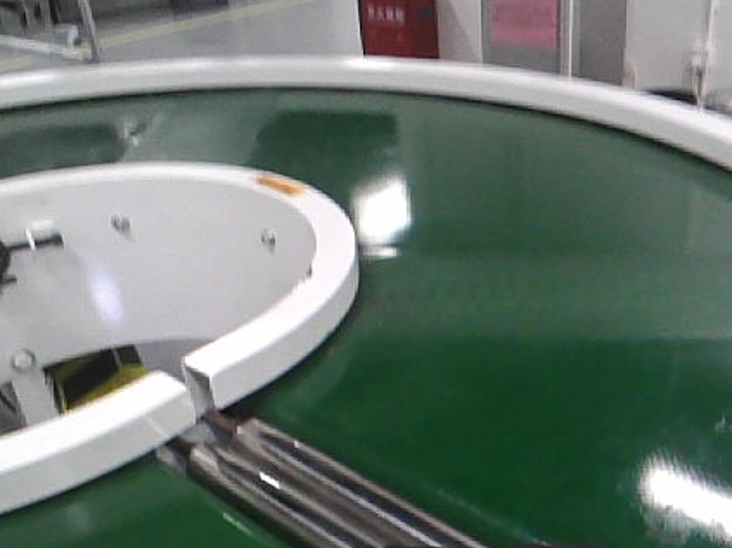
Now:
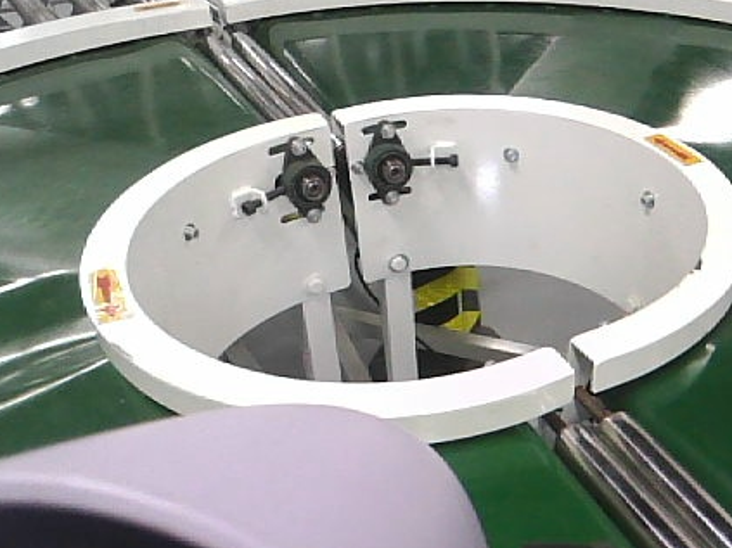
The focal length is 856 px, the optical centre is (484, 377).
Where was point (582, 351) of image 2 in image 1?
[196, 369]
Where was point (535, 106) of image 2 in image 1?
[131, 170]
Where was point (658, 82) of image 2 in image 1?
[271, 143]
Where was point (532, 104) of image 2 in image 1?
[127, 169]
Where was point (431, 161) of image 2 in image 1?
[31, 244]
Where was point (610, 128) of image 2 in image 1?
[212, 179]
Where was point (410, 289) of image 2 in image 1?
[49, 389]
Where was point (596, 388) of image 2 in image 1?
[220, 402]
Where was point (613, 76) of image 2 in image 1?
[219, 140]
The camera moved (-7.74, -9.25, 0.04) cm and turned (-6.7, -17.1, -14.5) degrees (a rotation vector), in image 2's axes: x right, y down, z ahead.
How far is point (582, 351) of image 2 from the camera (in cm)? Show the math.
In image 1: (196, 369)
Lens distortion: small
With the camera's turn undone = (196, 369) rotated by (6.7, 17.1, 14.5) degrees = (481, 234)
Parallax in y = 234 − 351 = -117 px
Pixels from centre = 234 − 377 = -143 px
Depth = (focal length × move down − pixels from centre × move ahead) / parallax = (856 × (-9.25) − (-143) × 0.04) / (-117) = (-7918 − (-5.72)) / (-117) = -7912.28 / (-117) = 67.6 cm
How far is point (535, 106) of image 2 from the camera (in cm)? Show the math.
In image 1: (131, 170)
Lens distortion: small
With the camera's turn undone = (131, 170) rotated by (6.7, 17.1, 14.5) degrees = (466, 29)
Parallax in y = 29 − 106 = -77 px
Pixels from centre = 29 − 377 = -348 px
Depth = (focal length × move down − pixels from centre × move ahead) / parallax = (856 × (-9.25) − (-348) × 0.04) / (-77) = (-7918 − (-13.92)) / (-77) = -7904.08 / (-77) = 102.7 cm
